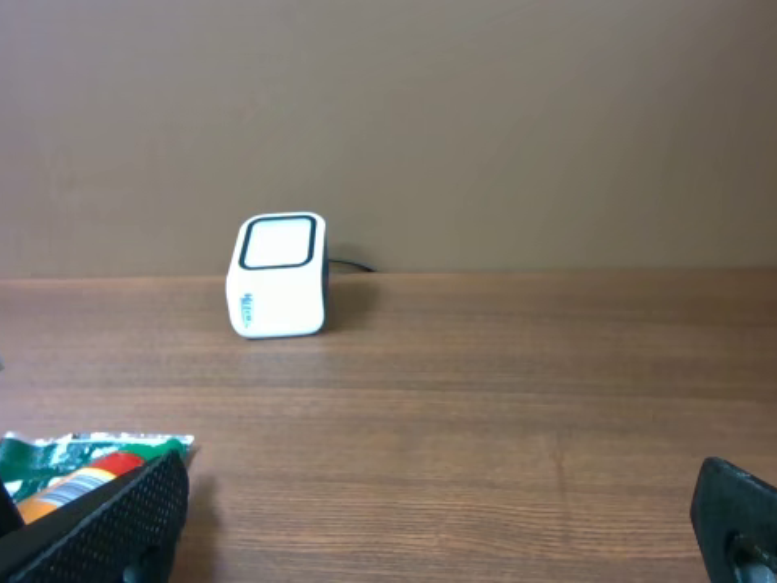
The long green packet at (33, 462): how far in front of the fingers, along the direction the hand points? The long green packet at (33, 462) is 8.0 inches ahead.
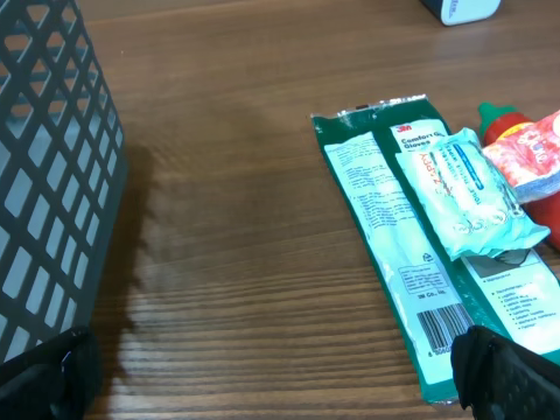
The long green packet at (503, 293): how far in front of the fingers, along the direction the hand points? The long green packet at (503, 293) is 6.1 inches ahead.
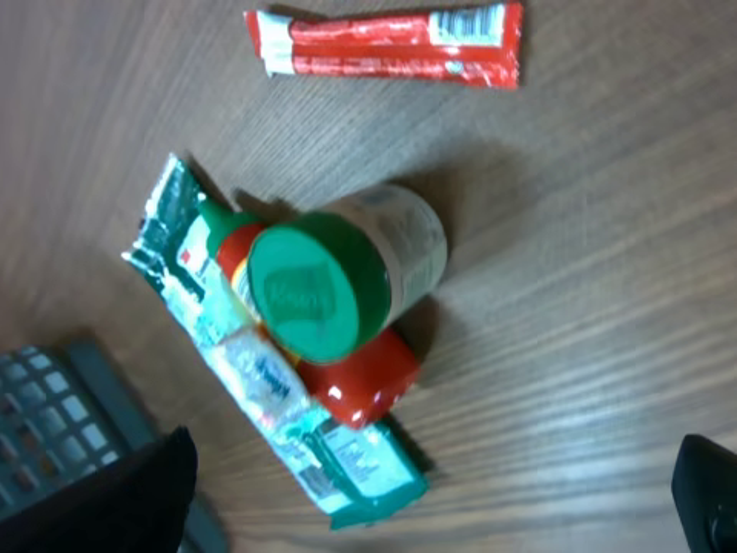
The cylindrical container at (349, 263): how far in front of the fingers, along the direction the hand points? The cylindrical container at (349, 263) is 4.5 inches ahead.
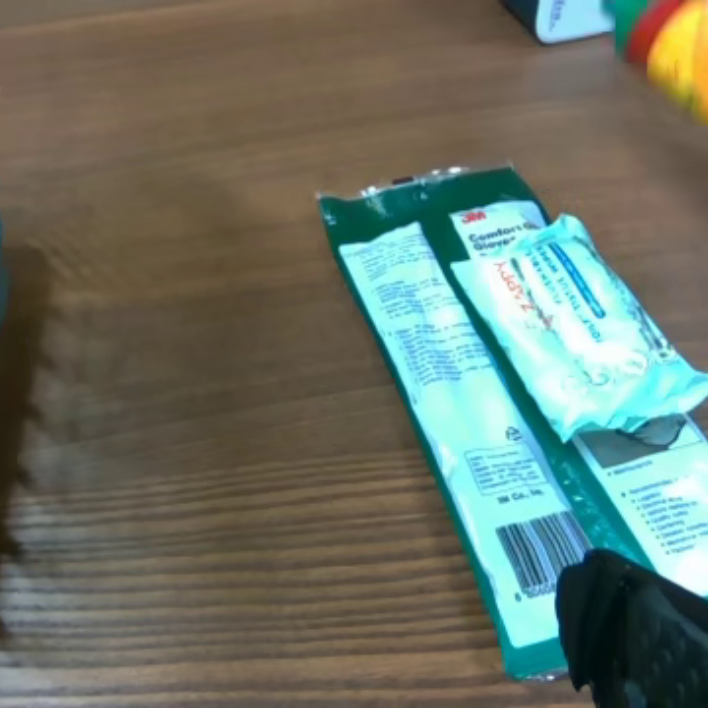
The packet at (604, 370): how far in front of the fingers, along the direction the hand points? The packet at (604, 370) is 7.5 inches ahead.
